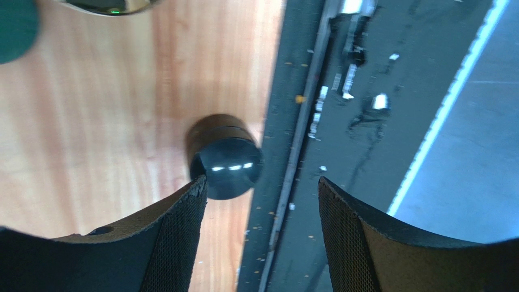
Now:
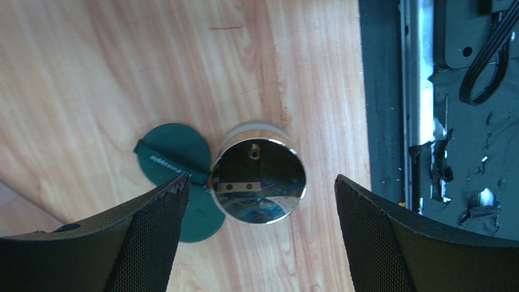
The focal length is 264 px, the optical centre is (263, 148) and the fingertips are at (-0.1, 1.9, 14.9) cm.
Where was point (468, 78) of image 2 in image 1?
out of view
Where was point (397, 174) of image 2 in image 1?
[305, 57]
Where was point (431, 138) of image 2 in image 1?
[357, 9]
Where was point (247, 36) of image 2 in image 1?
out of view
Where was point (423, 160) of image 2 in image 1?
[340, 36]
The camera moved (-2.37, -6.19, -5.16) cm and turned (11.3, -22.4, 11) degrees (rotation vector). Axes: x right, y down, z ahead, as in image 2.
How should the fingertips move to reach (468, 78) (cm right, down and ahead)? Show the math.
In image 1: out of view, so can't triangulate
Depth ≈ 17.3 cm
Right of the camera ≈ 13.7 cm
Down from the camera ≈ -4.7 cm
Offset = (right, down, depth) − fingertips = (13.7, -4.7, 17.3) − (-0.1, 1.9, 14.9) = (13.8, -6.6, 2.4) cm
Between the fingers? no
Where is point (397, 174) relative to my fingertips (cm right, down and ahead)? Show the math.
In image 1: (305, 57)
Lens distortion: small
Corrected for the turn = (305, 57) rotated by (-11.3, 22.4, -11) degrees = (402, 87)
Shift in y = 87 − 174 = -87 px
Pixels from centre = 87 − 148 = -61 px
Depth = (focal length × move down − pixels from centre × move ahead) / shift = (264 × (-6.19) − (-61) × (-5.16)) / (-87) = (-1634.16 − 314.76) / (-87) = -1948.92 / (-87) = 22.4 cm
Right of the camera = (x − centre x) × depth / focal length = (397 − 263) × 22.4 / 264 = 11.4 cm
Down from the camera = (y − centre y) × depth / focal length = (174 − 148) × 22.4 / 264 = 2.2 cm
Offset = (right, down, depth) − fingertips = (11.4, 2.2, 22.4) − (-0.1, 1.9, 14.9) = (11.5, 0.3, 7.5) cm
Between the fingers? no
